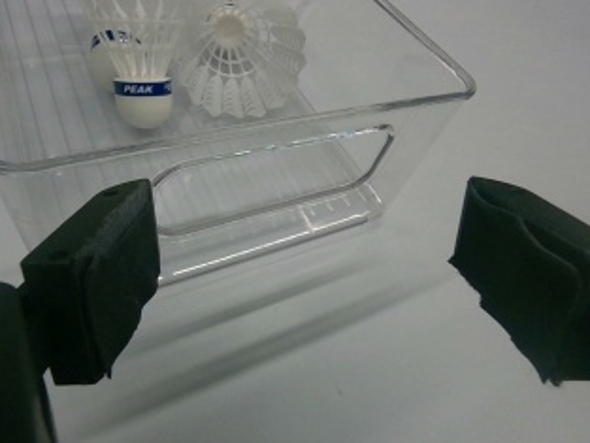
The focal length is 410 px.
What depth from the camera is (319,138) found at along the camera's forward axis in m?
0.128

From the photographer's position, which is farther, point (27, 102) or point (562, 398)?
point (27, 102)

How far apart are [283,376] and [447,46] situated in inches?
12.48

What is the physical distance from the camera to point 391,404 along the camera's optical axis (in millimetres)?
152

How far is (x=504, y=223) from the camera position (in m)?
0.088

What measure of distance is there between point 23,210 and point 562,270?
11.5cm

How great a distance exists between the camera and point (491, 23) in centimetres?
40.6

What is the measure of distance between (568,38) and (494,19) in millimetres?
88

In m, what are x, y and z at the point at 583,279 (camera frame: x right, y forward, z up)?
(0.051, 0.073, -0.010)

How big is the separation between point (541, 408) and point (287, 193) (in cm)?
14.0

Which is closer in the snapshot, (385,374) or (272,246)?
(385,374)

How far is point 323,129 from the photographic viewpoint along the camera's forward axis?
125 millimetres

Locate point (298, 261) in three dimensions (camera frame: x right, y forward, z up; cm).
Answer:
(0.1, 17.9, -1.7)

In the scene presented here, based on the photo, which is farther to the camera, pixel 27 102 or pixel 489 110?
pixel 489 110

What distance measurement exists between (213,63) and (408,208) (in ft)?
0.444

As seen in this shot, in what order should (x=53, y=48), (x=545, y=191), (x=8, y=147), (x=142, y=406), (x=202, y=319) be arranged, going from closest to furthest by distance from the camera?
(x=142, y=406) → (x=202, y=319) → (x=8, y=147) → (x=53, y=48) → (x=545, y=191)

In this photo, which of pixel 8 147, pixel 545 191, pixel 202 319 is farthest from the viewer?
pixel 545 191

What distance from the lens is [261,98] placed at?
0.752ft

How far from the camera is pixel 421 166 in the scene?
0.790 ft

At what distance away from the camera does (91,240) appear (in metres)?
0.072

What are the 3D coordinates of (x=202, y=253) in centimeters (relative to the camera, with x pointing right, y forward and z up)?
(-3.8, 16.8, -1.3)

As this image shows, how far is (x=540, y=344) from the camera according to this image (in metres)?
0.082

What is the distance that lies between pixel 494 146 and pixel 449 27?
163 mm
